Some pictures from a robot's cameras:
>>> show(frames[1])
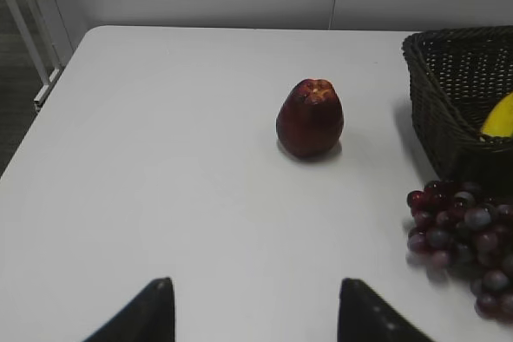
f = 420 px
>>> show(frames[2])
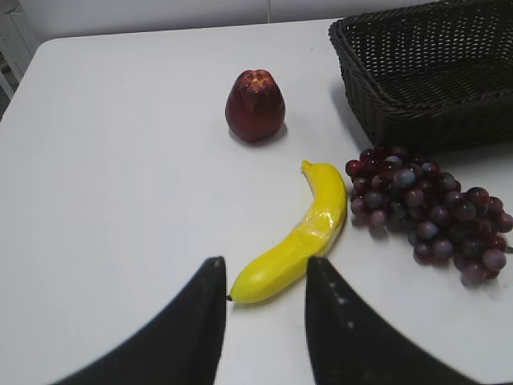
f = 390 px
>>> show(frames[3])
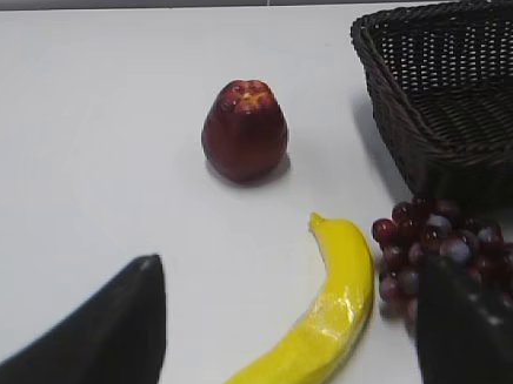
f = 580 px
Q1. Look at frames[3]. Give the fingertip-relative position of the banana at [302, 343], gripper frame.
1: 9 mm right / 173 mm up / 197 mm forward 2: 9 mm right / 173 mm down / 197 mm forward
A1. 2: 9 mm right / 173 mm down / 197 mm forward

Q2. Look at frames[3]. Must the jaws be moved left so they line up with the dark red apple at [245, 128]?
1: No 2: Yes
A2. 2: Yes

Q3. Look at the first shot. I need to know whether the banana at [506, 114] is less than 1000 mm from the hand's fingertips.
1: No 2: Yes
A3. 2: Yes

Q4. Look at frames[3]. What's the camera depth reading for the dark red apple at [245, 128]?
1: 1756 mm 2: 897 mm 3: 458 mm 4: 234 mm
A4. 3: 458 mm

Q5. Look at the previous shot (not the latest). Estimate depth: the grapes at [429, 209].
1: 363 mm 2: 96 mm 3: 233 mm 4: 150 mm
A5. 1: 363 mm

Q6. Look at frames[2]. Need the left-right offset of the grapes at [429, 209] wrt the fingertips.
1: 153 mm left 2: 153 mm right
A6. 2: 153 mm right

